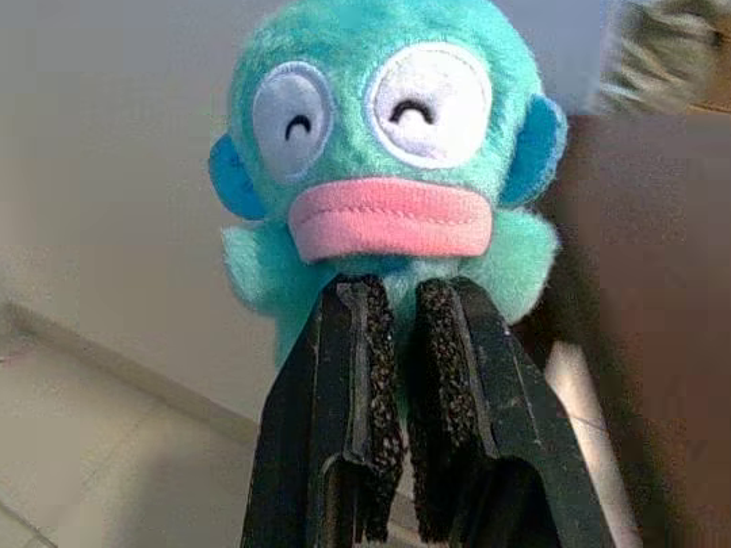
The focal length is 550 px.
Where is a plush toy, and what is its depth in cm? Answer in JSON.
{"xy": [389, 145], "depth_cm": 9.7}
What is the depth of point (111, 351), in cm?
88.6
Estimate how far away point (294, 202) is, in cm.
10.5
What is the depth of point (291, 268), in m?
0.106
